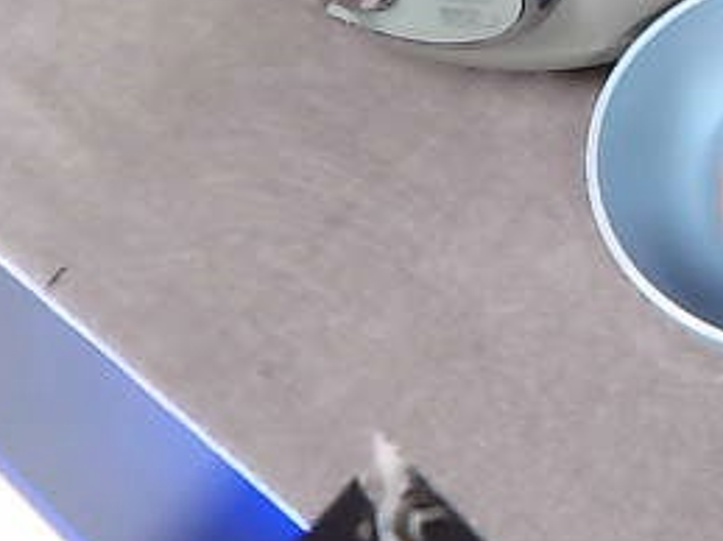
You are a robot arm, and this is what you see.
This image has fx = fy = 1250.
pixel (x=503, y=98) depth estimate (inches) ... 16.9
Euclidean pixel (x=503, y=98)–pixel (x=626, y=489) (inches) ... 5.5
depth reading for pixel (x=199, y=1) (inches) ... 18.8
